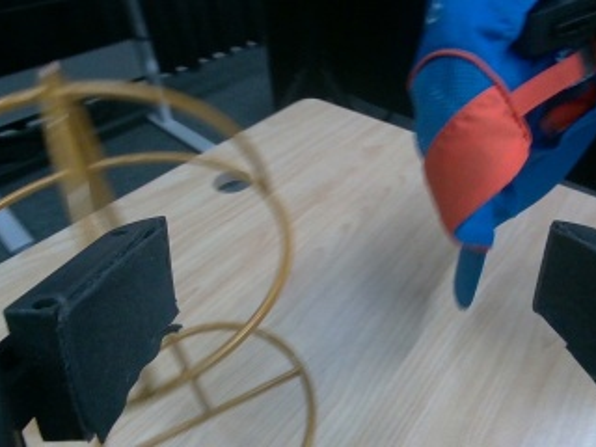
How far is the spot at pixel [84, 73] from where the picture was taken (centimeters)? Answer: Close to 154.5 centimeters.
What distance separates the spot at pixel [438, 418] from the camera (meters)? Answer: That's 0.292 meters.
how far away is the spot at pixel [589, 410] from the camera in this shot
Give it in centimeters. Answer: Close to 28.8 centimeters.
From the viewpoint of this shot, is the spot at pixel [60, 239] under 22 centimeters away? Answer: No.
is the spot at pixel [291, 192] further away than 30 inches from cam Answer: No.
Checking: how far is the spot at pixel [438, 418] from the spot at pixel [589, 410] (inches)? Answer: I get 4.4 inches.
